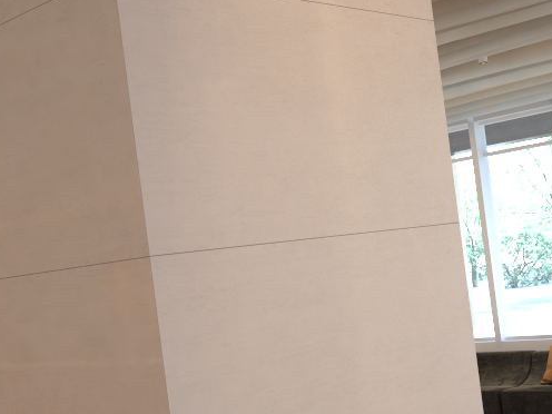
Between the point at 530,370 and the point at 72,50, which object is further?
the point at 530,370

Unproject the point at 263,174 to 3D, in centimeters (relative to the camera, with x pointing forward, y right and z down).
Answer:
(243, -3, -8)

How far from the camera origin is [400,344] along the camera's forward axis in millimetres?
2753

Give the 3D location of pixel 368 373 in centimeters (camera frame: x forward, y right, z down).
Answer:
(263, 25, 45)

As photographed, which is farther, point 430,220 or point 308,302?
point 430,220

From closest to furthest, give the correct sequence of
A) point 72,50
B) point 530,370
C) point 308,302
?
point 72,50
point 308,302
point 530,370

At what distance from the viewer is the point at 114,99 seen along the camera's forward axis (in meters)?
2.19

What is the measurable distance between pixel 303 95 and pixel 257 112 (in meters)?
0.19

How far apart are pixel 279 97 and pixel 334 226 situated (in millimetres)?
370

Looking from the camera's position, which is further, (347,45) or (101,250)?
(347,45)

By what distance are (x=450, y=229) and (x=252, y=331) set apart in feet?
3.03

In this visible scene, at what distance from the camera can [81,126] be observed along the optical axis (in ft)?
7.44

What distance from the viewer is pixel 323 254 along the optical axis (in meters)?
2.56

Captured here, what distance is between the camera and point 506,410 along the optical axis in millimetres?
9319

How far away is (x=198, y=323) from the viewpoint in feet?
7.25

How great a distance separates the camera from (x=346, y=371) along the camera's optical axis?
101 inches

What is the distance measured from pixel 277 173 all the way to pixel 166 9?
49 centimetres

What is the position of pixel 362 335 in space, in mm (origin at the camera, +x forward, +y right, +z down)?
(2636, 231, 345)

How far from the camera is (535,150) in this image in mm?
14466

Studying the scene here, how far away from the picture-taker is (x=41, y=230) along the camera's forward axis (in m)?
2.40

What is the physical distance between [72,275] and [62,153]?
11.4 inches

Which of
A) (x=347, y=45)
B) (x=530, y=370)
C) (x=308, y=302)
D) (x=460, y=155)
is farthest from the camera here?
(x=460, y=155)

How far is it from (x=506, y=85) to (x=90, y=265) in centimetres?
1182
